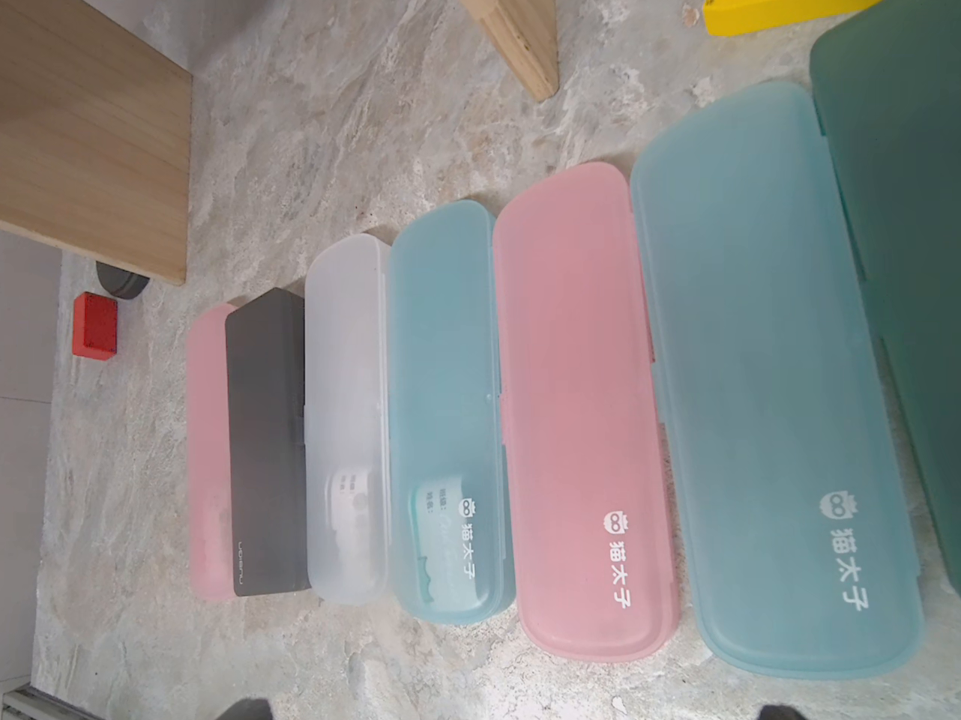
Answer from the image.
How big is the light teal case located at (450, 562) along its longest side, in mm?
It's 218 mm long.
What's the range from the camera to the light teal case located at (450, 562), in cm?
I'd estimate 27.3 cm.
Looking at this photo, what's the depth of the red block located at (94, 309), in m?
Looks like 0.533 m.
